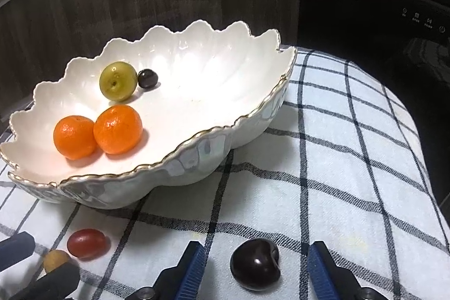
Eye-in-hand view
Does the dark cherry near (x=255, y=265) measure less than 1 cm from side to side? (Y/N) N
